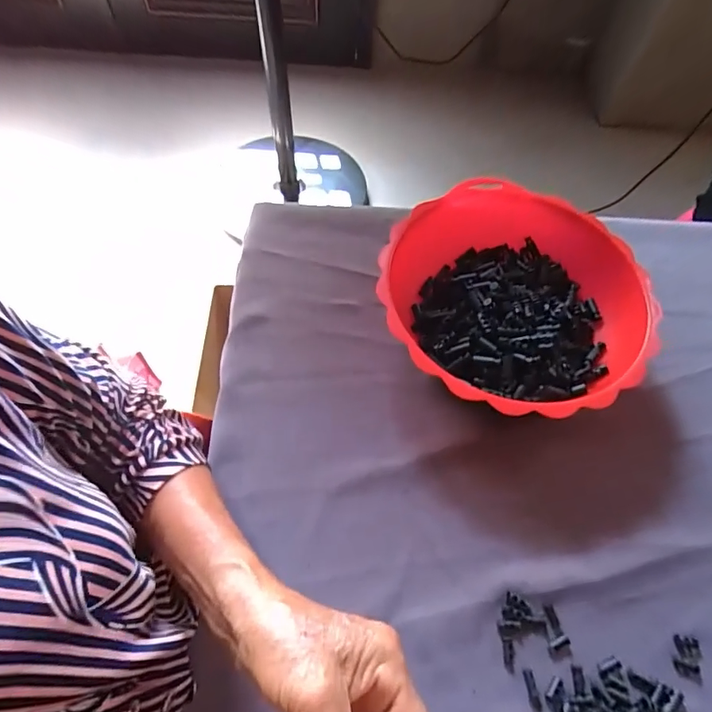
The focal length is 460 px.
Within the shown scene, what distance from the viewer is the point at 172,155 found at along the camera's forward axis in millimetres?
1445

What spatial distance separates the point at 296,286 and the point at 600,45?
1439 mm

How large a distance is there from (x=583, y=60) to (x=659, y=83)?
24.9 cm

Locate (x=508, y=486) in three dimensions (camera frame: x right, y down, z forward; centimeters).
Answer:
(12.9, 11.0, 39.1)

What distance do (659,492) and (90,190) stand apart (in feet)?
6.237

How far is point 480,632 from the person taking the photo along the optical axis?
34.6 cm

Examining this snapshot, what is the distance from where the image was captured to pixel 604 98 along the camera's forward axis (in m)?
1.516

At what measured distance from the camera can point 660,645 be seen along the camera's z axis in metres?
0.344

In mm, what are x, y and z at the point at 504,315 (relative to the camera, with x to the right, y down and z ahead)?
(131, -35, 408)

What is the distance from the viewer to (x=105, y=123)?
1.531m

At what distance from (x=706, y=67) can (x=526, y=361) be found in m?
1.302

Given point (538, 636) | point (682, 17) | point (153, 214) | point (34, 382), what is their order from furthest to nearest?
1. point (153, 214)
2. point (682, 17)
3. point (538, 636)
4. point (34, 382)

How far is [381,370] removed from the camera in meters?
0.448

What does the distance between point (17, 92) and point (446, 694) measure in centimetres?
226.8

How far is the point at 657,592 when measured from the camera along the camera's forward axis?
1.182ft

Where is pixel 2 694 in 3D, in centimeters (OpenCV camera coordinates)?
(-13.8, 13.2, 18.2)

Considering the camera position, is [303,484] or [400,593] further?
[303,484]

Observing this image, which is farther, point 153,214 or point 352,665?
point 153,214

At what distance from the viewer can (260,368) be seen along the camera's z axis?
1.460 feet

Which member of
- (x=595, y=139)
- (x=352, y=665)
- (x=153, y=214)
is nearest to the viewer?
(x=352, y=665)

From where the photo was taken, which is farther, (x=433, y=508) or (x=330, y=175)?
(x=330, y=175)

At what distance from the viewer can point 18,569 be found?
0.646 feet

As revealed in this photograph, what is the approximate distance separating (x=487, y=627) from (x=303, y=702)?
19.1cm
